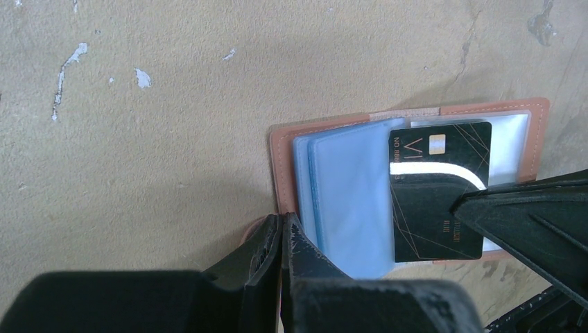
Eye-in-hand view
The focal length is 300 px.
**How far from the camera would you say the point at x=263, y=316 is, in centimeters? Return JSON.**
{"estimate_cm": 7}

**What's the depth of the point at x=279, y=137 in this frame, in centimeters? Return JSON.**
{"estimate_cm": 15}

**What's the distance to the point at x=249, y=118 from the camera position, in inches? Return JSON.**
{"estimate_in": 5}

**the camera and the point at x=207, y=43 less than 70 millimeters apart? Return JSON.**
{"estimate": false}

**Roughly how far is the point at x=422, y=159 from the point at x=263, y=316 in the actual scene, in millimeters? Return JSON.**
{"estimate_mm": 133}

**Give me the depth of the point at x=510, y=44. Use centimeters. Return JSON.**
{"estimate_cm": 21}

